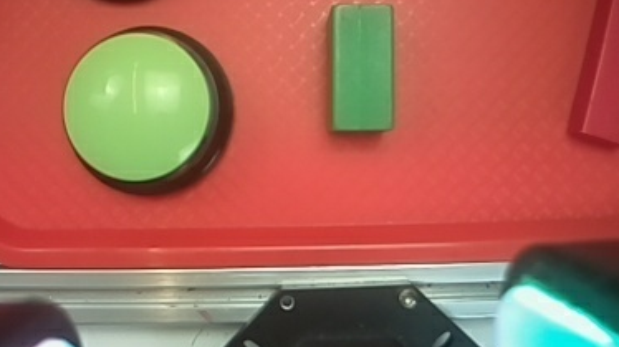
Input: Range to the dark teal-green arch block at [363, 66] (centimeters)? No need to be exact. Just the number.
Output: 26
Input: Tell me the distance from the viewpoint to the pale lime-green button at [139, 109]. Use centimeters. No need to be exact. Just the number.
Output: 25
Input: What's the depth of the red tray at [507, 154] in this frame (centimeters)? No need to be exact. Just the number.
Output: 29
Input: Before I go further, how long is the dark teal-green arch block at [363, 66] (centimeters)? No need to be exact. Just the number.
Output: 6
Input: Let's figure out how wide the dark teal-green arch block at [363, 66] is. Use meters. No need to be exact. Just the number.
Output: 0.03
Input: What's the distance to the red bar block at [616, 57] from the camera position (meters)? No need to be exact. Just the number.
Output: 0.28
